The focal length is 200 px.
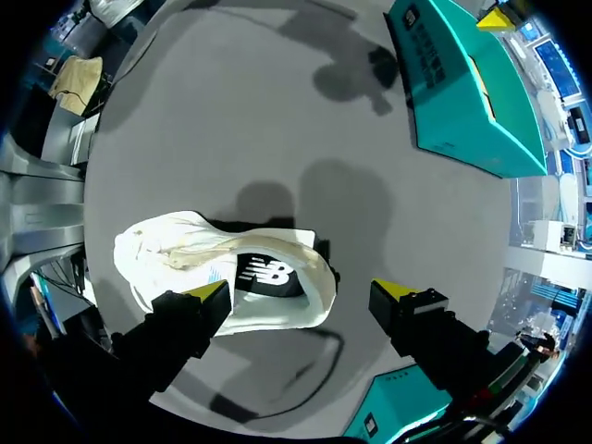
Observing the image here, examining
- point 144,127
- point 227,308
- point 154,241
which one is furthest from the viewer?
point 144,127

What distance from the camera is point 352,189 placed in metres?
0.242

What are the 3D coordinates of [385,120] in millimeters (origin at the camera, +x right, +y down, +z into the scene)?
(123, -134, 243)

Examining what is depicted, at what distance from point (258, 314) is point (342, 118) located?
252 millimetres

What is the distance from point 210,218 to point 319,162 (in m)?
0.155

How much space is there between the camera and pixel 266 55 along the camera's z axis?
0.754ft

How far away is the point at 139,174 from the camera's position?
0.222 m

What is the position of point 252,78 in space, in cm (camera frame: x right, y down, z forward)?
(-7.0, -19.6, 23.0)

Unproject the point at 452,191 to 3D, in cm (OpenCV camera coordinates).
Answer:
(25.3, -3.5, 25.3)

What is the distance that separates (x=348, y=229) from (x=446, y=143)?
187 mm

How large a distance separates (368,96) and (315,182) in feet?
0.517

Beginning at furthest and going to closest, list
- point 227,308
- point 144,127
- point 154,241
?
1. point 144,127
2. point 154,241
3. point 227,308

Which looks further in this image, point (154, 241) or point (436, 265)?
point (436, 265)

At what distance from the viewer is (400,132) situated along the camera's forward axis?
0.245 meters

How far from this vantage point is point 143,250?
0.527ft

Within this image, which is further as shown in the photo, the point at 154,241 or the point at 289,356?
the point at 289,356

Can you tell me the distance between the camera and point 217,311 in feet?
0.281

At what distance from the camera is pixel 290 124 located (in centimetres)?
23.6

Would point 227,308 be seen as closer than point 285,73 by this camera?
Yes

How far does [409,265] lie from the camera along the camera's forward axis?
249 mm

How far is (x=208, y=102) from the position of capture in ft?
0.745

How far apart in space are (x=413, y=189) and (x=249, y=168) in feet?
0.748

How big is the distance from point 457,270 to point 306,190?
304mm
